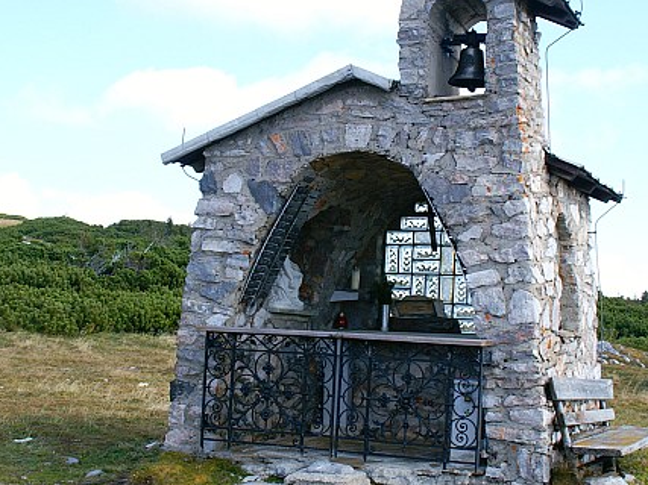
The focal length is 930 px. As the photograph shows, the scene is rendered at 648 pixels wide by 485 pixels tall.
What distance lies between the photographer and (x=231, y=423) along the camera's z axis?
333 inches

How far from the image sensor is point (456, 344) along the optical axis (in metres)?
7.67

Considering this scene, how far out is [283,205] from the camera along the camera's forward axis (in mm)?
8775

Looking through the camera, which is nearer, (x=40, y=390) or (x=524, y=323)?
(x=524, y=323)

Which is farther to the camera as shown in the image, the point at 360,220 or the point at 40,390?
the point at 40,390

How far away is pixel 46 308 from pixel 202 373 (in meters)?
12.5

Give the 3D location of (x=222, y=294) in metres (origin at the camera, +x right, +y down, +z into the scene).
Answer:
(-0.96, 0.49, 8.80)

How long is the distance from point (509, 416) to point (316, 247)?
3.33 meters

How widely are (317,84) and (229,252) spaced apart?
1798 mm

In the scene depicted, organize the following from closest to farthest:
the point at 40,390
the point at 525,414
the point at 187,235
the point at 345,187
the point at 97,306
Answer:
the point at 525,414, the point at 345,187, the point at 40,390, the point at 97,306, the point at 187,235

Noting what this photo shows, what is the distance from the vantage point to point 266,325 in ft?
31.6

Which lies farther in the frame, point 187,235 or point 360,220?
point 187,235

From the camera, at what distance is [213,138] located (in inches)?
349

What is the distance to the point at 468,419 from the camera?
8.10 metres

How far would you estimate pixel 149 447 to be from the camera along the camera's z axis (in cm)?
974

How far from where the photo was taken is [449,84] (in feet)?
28.9

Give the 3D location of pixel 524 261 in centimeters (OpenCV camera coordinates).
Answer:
(168, 16, 773)

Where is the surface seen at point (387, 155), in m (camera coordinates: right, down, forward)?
(0.57, -0.78, 8.31)

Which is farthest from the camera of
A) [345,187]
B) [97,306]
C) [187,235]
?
[187,235]

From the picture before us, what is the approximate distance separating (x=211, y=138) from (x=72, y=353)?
981 cm

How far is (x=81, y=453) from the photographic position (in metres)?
9.48

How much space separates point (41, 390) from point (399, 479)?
7.65 m

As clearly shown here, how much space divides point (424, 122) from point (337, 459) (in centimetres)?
309
